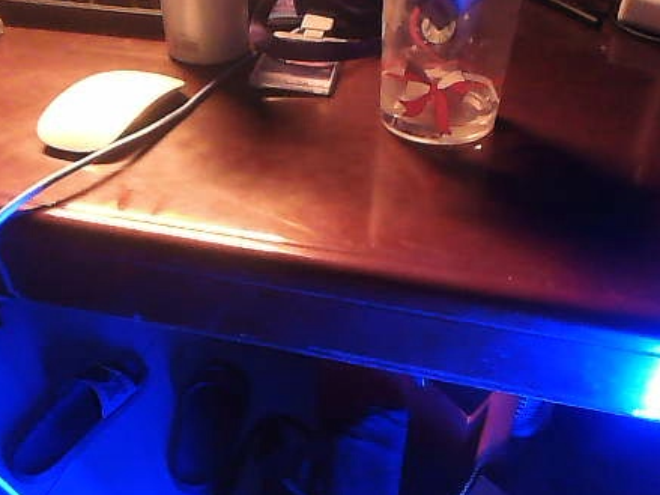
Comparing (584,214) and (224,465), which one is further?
(224,465)

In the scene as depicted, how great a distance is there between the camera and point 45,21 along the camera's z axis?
0.59 metres

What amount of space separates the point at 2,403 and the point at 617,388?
1181 millimetres

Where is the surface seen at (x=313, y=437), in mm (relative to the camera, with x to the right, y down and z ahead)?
(-19, 224, 796)

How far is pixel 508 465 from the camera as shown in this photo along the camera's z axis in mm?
899

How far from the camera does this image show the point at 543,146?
42.6 cm

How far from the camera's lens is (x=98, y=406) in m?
1.18

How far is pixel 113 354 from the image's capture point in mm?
1313

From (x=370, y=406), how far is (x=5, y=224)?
60.0 cm

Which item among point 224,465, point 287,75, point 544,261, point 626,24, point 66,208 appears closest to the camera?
point 544,261

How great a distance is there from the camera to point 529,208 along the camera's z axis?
36.9cm

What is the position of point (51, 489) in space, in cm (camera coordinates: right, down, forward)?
(-44.4, 38.7, 107.1)

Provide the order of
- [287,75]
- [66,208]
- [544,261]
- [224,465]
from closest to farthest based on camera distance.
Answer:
[544,261] < [66,208] < [287,75] < [224,465]

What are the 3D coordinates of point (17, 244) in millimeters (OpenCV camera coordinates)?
(-169, -2, 366)

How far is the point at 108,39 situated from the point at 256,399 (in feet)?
2.63

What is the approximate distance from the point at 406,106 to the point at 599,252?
0.15 metres

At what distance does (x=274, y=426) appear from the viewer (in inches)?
44.91

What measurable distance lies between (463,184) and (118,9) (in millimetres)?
352

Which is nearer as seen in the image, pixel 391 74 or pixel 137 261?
pixel 137 261

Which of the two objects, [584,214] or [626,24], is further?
[626,24]

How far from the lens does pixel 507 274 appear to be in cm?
32.2

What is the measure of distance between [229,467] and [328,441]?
1.220 feet

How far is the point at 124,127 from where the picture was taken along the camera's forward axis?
41.7cm
